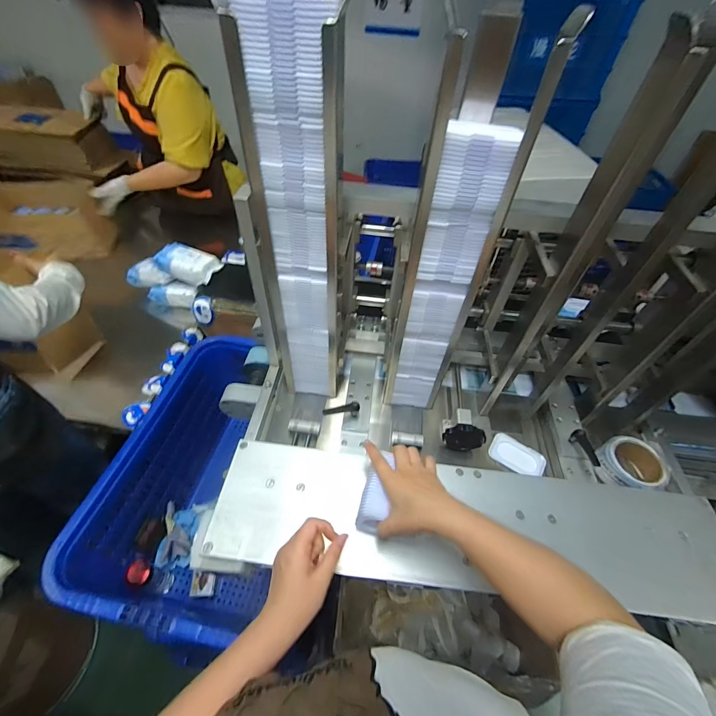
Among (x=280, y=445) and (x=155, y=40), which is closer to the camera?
(x=280, y=445)

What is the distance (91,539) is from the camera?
750mm

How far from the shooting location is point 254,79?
33.7 cm

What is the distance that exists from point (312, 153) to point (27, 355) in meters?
0.951

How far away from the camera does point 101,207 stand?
1225 mm

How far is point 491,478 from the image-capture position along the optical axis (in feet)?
1.897

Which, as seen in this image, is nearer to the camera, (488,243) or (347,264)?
(488,243)

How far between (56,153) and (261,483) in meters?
1.825

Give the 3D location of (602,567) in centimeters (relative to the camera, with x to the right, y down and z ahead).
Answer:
(36.8, 31.5, 52.8)

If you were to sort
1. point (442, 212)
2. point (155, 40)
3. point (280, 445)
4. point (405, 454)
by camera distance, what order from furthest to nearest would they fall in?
point (155, 40) > point (280, 445) > point (405, 454) > point (442, 212)

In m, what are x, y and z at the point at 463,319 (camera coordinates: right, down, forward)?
(0.161, -0.059, 0.534)

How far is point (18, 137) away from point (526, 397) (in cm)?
211.0

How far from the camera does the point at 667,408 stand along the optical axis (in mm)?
768

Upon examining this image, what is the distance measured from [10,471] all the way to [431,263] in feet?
2.886

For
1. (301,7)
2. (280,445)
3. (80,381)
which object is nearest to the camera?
(301,7)

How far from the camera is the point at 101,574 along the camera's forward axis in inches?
30.38

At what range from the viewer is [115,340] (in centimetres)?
102.6

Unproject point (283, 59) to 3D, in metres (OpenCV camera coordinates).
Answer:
(-0.069, -0.279, 0.326)

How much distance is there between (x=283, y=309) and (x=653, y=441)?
29.13 inches

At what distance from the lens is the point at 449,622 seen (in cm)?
106.6

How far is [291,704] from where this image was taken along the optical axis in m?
0.260

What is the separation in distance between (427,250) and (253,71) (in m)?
0.263
